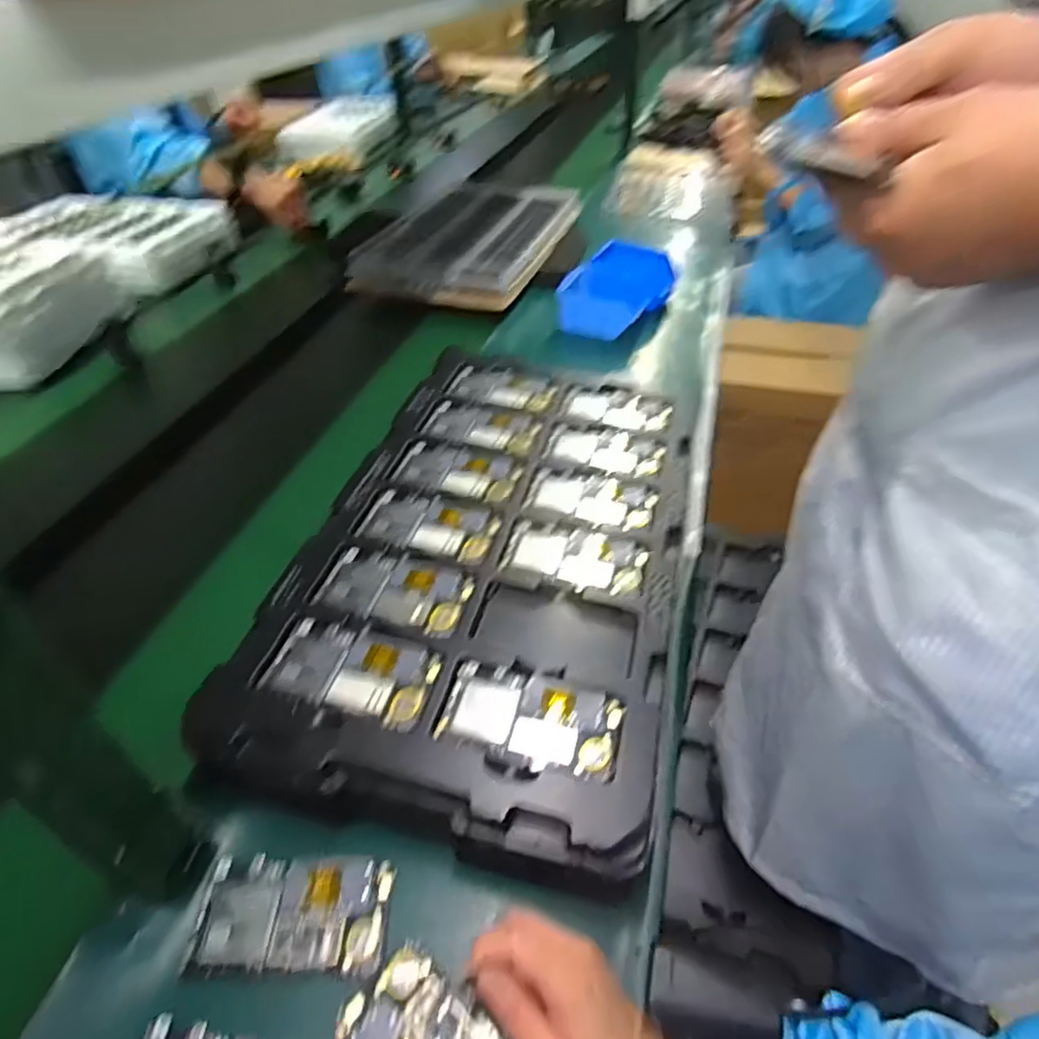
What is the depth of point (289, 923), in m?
0.416
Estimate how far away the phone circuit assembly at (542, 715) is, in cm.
46.0
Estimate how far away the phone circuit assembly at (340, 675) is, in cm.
48.0
